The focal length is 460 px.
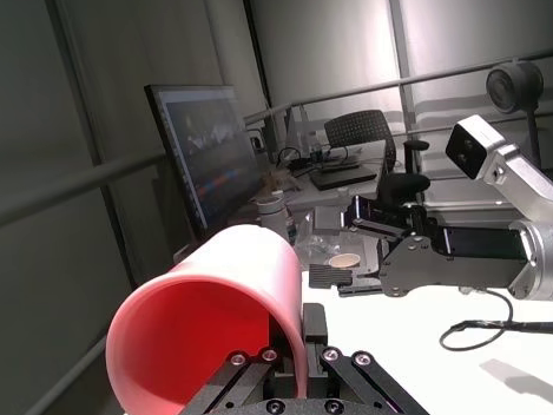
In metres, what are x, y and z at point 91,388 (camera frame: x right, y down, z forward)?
(-0.487, 0.475, 1.225)

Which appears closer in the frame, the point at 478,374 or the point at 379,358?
the point at 478,374

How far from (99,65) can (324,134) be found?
6.465 feet

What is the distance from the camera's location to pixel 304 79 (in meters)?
3.216

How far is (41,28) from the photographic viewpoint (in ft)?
4.022

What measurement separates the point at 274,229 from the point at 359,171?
2.703 feet

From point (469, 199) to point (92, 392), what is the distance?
2693 mm

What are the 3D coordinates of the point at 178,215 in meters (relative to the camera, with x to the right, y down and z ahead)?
(-0.310, 0.023, 1.468)

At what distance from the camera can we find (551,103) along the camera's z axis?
2808 millimetres

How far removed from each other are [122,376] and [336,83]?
317.3 centimetres

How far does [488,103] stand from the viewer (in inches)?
114.79

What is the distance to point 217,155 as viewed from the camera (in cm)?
129.7

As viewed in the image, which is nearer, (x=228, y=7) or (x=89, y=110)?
(x=89, y=110)

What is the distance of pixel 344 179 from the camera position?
175.1cm

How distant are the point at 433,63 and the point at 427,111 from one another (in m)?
0.313

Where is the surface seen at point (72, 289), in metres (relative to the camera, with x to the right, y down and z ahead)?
(-0.527, 0.211, 1.194)

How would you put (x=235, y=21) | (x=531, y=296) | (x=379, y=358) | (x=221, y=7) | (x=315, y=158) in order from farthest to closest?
1. (x=235, y=21)
2. (x=221, y=7)
3. (x=315, y=158)
4. (x=379, y=358)
5. (x=531, y=296)

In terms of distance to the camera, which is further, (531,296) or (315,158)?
(315,158)

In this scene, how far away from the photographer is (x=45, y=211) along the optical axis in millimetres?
1143

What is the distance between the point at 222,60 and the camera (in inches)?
100.47

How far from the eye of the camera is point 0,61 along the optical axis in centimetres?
107.4

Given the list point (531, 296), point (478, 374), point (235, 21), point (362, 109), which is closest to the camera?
point (531, 296)

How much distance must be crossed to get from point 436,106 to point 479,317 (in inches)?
106.21
